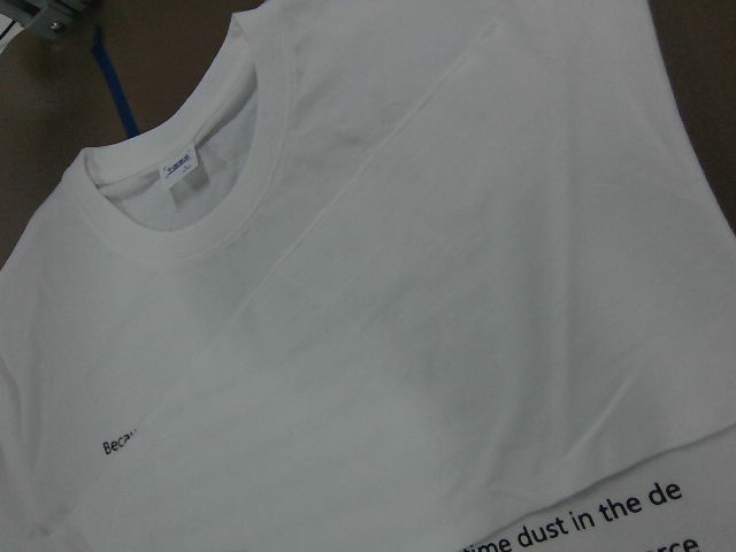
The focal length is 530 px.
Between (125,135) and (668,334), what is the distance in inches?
13.99

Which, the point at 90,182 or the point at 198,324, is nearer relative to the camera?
the point at 198,324

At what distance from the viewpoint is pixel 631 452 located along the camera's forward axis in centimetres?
24.1

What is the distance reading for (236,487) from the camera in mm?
323

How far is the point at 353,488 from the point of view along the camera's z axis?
29.3 centimetres

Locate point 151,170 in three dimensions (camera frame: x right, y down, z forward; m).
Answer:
(-0.148, -0.070, 0.360)

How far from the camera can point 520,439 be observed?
0.854 ft

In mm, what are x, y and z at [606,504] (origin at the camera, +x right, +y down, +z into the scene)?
(109, 106, 245)

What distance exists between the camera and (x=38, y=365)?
39.5 cm

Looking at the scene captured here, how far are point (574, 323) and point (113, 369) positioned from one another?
0.300m

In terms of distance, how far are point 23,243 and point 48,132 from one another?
0.087m

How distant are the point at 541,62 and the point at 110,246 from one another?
0.299m

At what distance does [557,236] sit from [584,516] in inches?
5.22

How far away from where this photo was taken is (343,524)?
0.294 m

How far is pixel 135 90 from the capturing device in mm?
371

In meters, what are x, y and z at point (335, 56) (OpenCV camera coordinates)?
(-0.020, -0.128, 0.312)

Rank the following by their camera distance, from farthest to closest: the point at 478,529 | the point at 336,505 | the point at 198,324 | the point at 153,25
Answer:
the point at 153,25
the point at 198,324
the point at 336,505
the point at 478,529

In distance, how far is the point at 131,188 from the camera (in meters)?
0.366

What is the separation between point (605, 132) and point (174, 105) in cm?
26.8

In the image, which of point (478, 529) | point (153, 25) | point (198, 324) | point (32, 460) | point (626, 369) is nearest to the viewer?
point (626, 369)

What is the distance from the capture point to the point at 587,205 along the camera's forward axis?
0.832 feet

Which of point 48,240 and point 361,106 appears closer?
point 361,106
